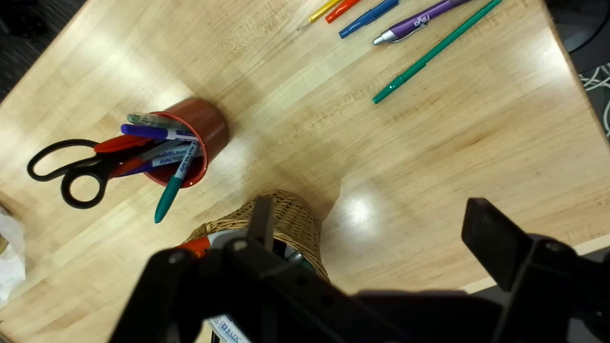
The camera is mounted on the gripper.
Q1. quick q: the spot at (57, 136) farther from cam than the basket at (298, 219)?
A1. yes

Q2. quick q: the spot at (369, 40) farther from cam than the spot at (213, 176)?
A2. no

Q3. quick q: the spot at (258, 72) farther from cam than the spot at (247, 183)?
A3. no

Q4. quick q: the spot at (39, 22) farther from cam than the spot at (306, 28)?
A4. yes

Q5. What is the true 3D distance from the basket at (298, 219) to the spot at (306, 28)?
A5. 21.7 centimeters

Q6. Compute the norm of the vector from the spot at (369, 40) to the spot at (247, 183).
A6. 23.8 centimeters

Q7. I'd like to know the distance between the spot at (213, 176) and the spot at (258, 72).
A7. 16.1 centimeters

